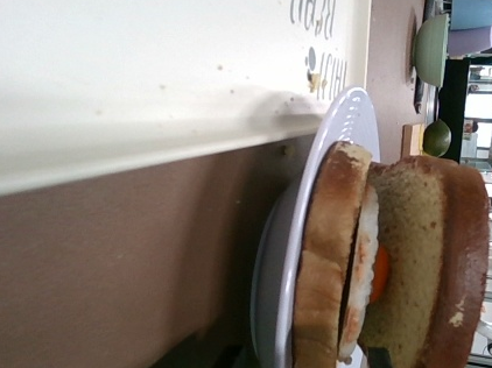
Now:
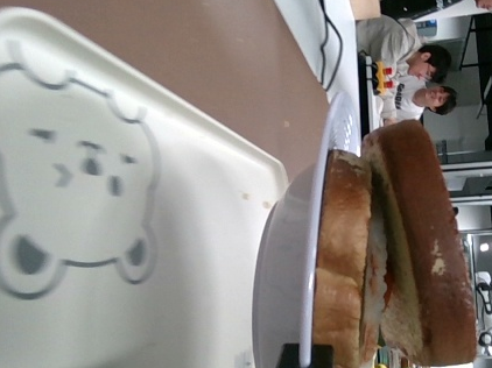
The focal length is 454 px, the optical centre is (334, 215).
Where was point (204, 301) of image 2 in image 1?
out of view
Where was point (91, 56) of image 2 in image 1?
out of view
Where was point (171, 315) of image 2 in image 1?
out of view
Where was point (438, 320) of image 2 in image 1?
moved
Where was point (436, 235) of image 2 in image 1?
moved
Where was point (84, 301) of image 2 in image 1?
out of view
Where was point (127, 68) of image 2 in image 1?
out of view
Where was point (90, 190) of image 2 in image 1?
out of view
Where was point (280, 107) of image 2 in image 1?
out of view
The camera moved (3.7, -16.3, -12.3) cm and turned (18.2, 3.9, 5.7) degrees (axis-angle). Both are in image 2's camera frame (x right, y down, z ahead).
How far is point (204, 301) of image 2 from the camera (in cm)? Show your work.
Same point in image 1: out of view, so can't triangulate
Depth by eye ≈ 32.2 cm
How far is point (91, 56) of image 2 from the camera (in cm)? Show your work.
Same point in image 1: out of view, so can't triangulate
Depth by eye ≈ 20.9 cm
